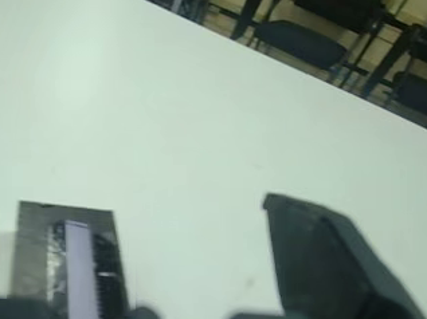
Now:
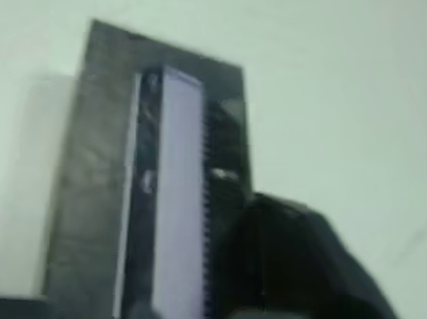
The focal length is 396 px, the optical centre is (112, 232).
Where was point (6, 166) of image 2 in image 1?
out of view
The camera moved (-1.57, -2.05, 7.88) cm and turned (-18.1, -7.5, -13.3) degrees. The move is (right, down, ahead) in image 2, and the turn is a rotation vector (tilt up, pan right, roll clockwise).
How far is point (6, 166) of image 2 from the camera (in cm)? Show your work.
Match in image 1: out of view, so can't triangulate
Depth ≈ 12.1 cm
